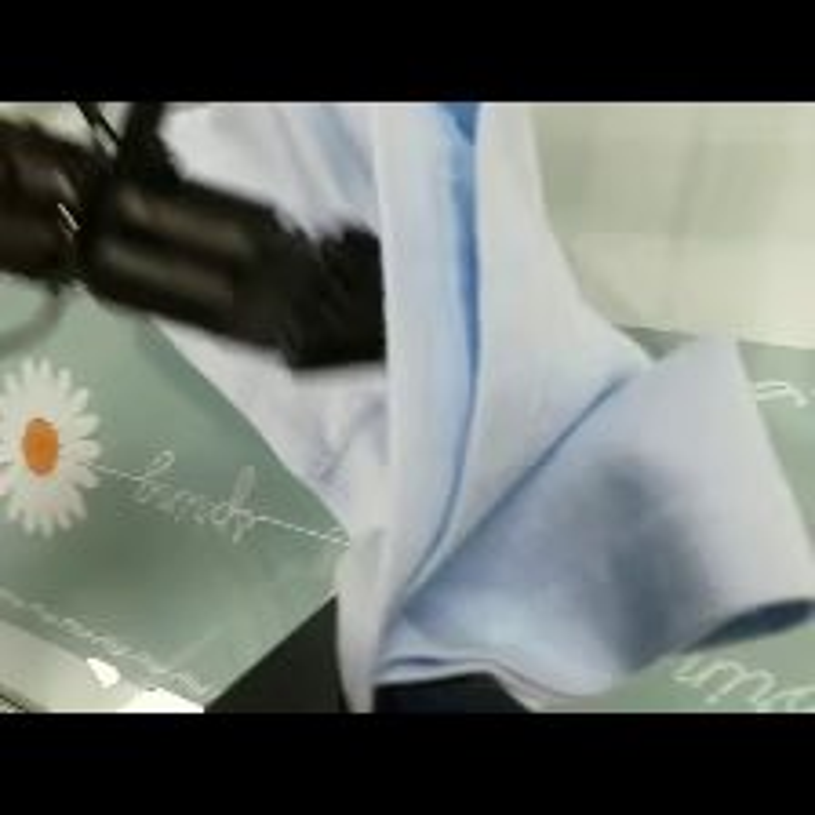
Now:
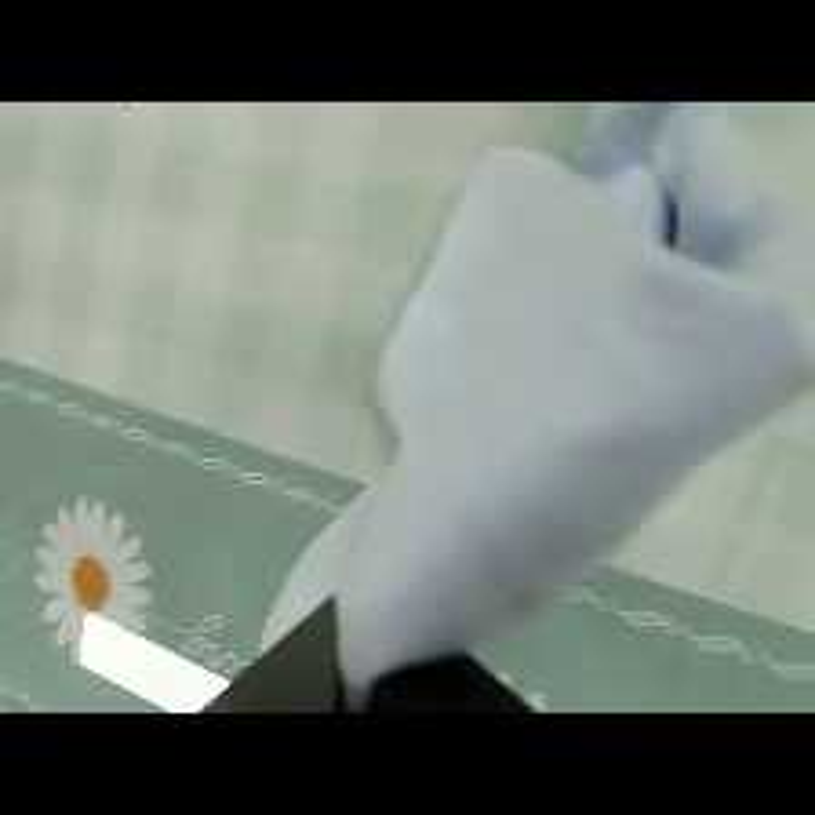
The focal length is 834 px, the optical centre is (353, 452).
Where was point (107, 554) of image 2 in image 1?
[57, 412]
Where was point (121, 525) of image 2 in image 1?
[73, 378]
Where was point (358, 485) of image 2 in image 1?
hidden
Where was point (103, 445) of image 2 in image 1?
[56, 299]
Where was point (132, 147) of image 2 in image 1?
out of view
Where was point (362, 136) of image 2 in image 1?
out of view
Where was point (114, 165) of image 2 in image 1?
out of view
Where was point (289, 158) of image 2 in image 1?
out of view
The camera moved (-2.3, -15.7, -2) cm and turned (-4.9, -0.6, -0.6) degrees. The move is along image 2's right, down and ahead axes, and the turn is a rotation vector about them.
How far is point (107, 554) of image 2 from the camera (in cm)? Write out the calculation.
Match in image 1: (57, 412)
Lens distortion: small
With the camera's turn undone = (57, 412) rotated by (4.9, 0.6, 0.6) degrees = (65, 337)
Shift in y = 337 - 554 = -217 px
Pixels from centre = 337 - 452 = -115 px
Depth = (focal length · move down - pixels from centre · move ahead) / shift = (834 · (-15.7) - (-115) · (-2)) / (-217) = (-13093.8 - 230) / (-217) = -13323.8 / (-217) = 61.4 cm
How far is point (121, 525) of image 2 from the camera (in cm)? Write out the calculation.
Match in image 1: (73, 378)
Lens distortion: small
With the camera's turn undone = (73, 378) rotated by (4.9, 0.6, 0.6) degrees = (81, 303)
Shift in y = 303 - 525 = -222 px
Pixels from centre = 303 - 452 = -149 px
Depth = (focal length · move down - pixels from centre · move ahead) / shift = (834 · (-15.7) - (-149) · (-2)) / (-222) = (-13093.8 - 298) / (-222) = -13391.8 / (-222) = 60.3 cm
